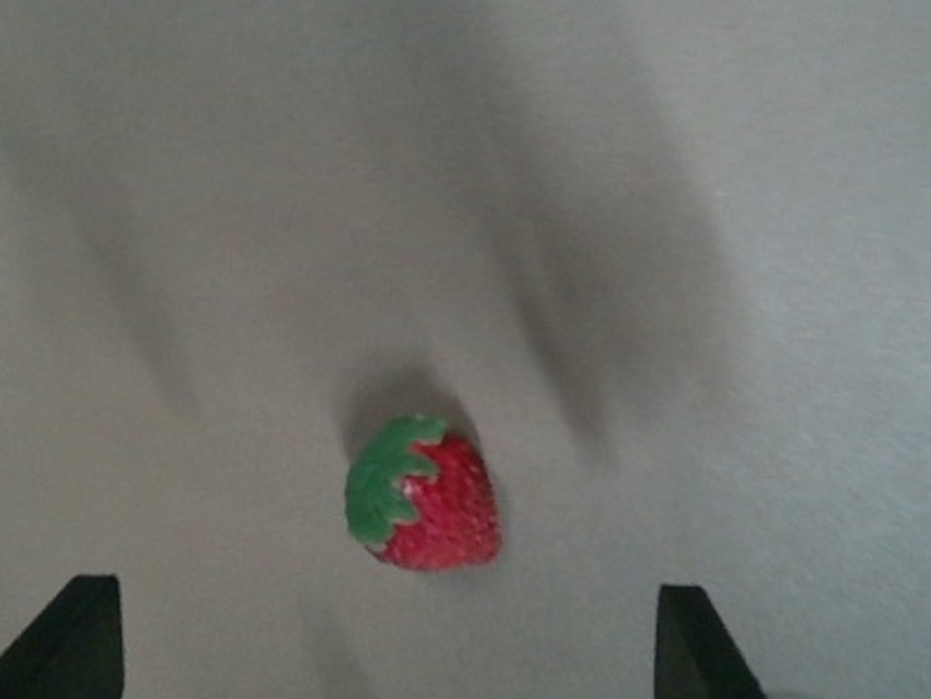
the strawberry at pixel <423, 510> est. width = 2.9 centimetres
